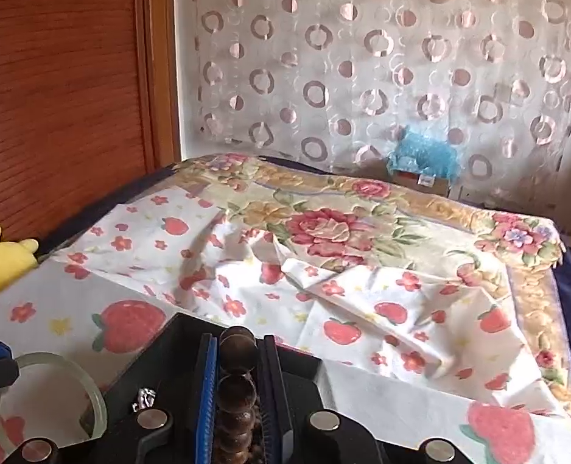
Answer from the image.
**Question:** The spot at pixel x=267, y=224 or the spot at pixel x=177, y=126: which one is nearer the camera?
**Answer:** The spot at pixel x=267, y=224.

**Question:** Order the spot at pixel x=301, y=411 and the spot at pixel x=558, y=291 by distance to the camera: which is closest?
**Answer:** The spot at pixel x=301, y=411.

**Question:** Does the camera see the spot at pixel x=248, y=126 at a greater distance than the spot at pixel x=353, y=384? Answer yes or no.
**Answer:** Yes.

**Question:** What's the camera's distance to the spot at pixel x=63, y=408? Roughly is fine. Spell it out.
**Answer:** Twenty-six centimetres.

